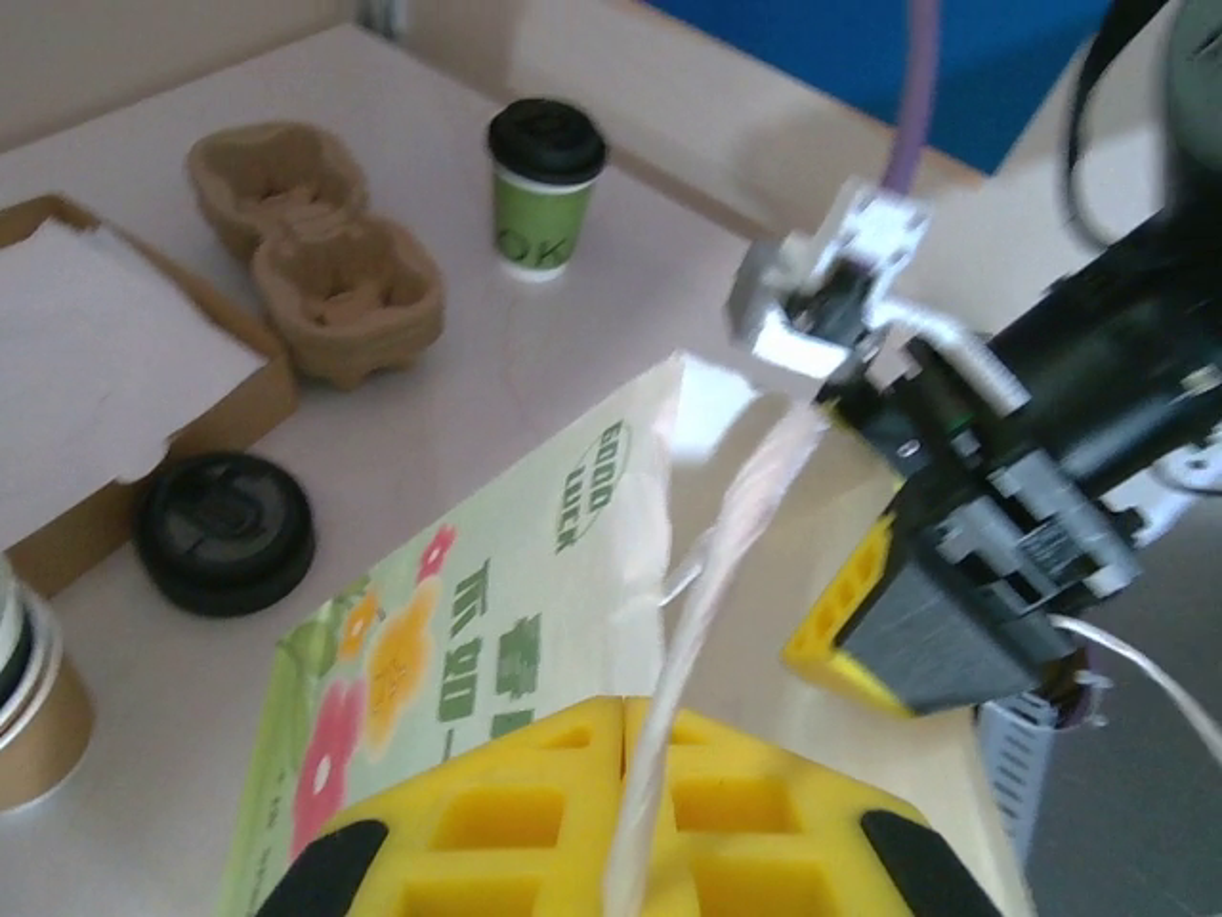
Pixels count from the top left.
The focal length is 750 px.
Compare the depth of the lid near (541, 138) and the brown box near (96, 526). Which is farther?
lid
open gripper how much for the lid near (541, 138)? (in centimeters) Digits only.
8.4
what's the real distance the brown box near (96, 526) to the lid near (541, 138)
(in centimeters) Digits only.
36.7
